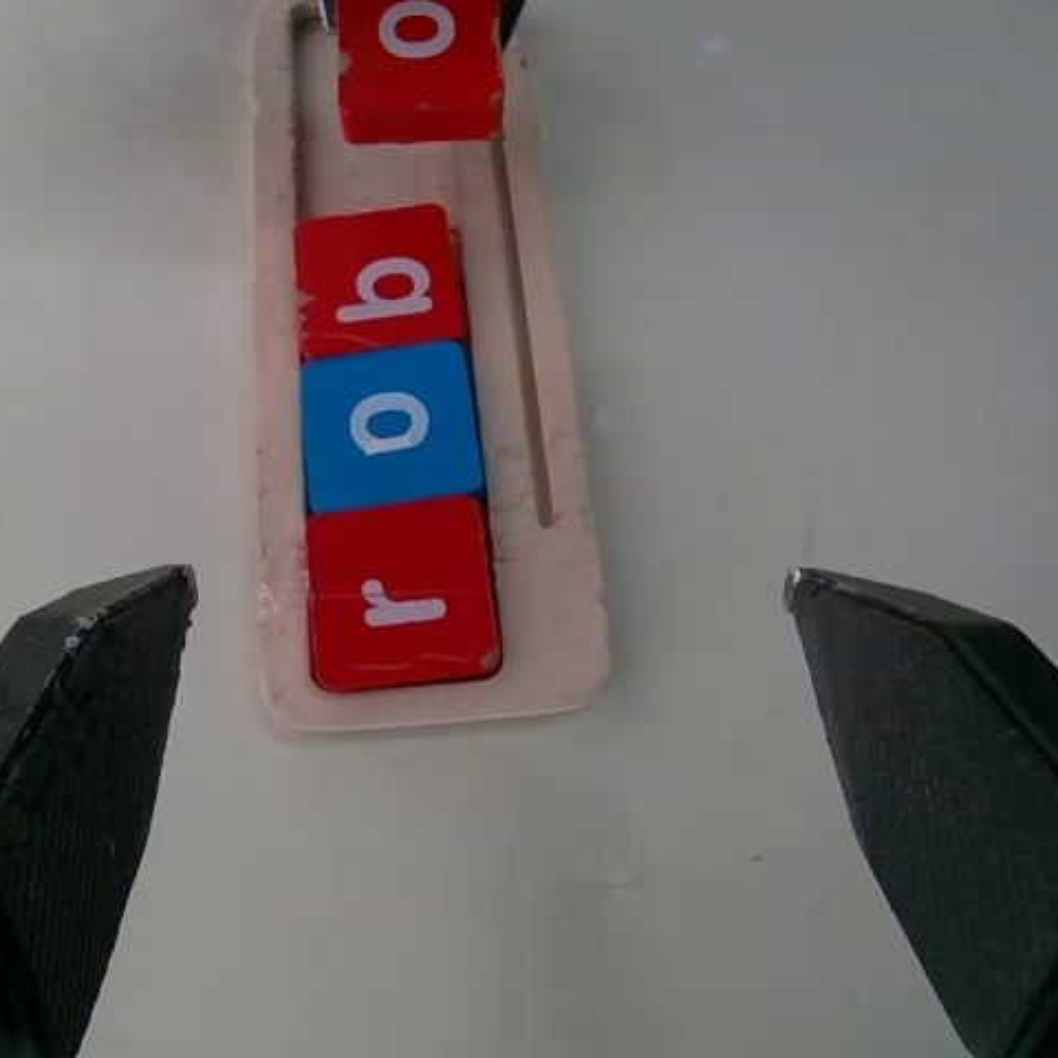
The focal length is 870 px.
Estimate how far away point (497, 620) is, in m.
0.15
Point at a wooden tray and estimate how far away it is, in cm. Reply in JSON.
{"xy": [314, 175], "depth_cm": 18.6}
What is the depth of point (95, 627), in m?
0.07
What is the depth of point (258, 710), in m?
0.15
